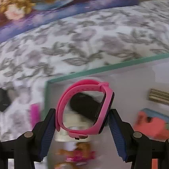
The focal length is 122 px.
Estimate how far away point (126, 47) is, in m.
0.27
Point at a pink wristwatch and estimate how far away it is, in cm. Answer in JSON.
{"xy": [63, 104], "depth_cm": 11.9}
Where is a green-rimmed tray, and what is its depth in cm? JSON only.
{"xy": [99, 70], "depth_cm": 23.2}
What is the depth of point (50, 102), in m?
0.23
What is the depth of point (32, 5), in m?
0.34
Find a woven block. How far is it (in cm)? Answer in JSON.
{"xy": [166, 99], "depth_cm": 17.7}
